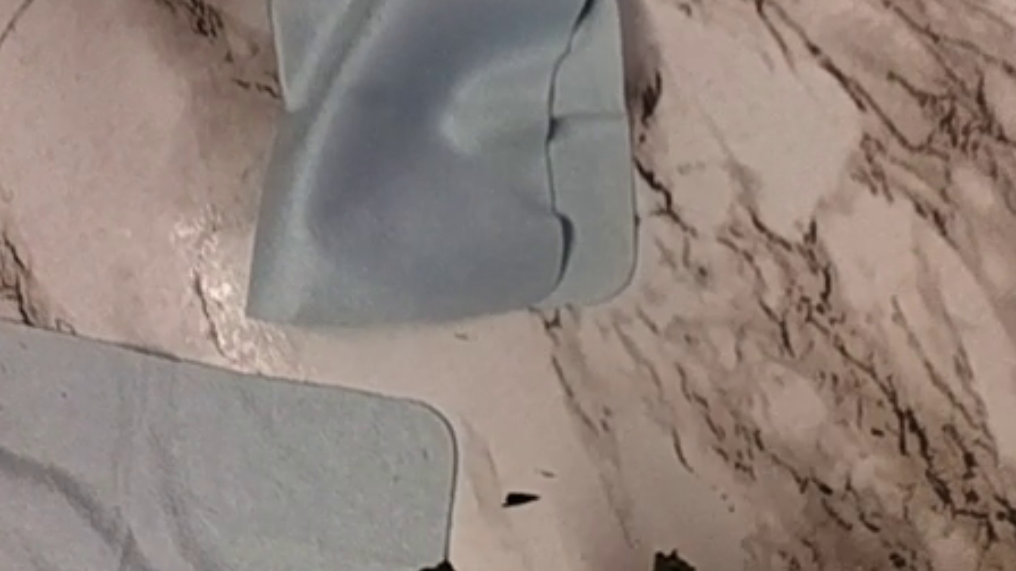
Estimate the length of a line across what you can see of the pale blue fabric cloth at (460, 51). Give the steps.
Actual size ~ 6.3 cm
Endpoints: (280, 58), (620, 46)
Size in pixels = sqrt((620 - 280)**2 + (58 - 46)**2) = 340 px
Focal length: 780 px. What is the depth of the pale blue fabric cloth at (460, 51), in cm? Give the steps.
Distance from the camera = focal length * actual size / size in pixels = 780 * 6.3 / 340 = 14.5 cm
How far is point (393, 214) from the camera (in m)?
0.134
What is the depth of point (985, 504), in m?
0.118
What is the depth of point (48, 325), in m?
0.151
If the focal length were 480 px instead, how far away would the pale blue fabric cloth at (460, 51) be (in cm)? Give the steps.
Distance from the camera = focal length * actual size / size in pixels = 480 * 6.3 / 340 = 8.9 cm
